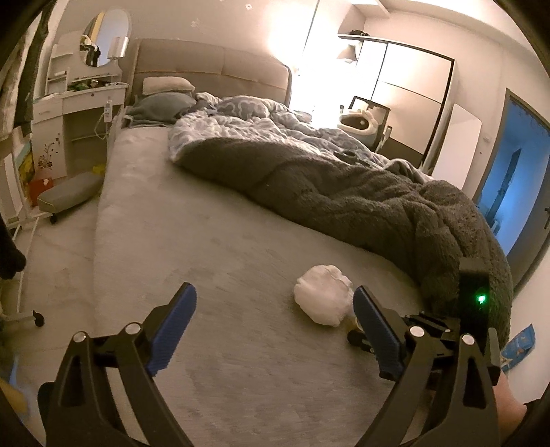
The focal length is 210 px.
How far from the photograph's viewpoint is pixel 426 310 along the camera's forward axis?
9.86 inches

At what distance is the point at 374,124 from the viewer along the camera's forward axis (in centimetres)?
158.1

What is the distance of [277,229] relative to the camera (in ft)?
1.161

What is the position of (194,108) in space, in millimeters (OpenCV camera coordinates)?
(-431, -657, 975)

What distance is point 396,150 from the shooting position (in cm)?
174.2

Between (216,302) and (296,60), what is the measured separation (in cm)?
248.3

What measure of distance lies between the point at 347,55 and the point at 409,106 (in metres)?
1.109

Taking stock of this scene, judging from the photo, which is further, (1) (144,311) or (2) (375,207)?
(2) (375,207)

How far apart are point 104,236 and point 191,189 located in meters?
0.199

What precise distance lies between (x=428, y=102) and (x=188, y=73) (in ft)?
6.995

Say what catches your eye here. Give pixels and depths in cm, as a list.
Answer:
- cloth (323,299): 21.3 cm

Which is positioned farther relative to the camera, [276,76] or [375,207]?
[276,76]

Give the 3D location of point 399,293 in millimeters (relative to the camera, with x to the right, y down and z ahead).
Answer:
(201, 104, 280)

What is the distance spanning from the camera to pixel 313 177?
40.7cm

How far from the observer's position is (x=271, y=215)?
381mm

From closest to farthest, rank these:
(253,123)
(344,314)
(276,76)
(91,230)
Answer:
(344,314) < (91,230) < (253,123) < (276,76)

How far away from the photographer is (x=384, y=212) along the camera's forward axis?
0.326 meters

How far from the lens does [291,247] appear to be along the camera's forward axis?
1.059 ft
